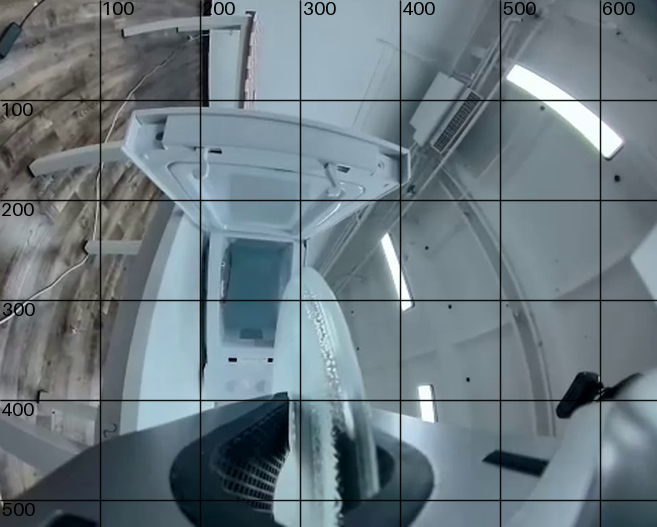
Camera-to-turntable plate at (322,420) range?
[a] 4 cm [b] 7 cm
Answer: b
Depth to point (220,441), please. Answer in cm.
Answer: 5 cm
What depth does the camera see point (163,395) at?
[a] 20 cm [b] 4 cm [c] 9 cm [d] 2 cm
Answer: a
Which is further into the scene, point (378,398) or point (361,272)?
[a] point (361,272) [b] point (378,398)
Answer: a
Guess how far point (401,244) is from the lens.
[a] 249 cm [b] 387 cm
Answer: b
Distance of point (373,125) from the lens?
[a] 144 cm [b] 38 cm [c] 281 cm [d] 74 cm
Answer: c
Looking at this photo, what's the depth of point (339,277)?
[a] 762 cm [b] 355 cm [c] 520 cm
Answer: c
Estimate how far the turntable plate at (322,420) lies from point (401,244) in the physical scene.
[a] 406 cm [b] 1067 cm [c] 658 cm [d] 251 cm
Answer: a
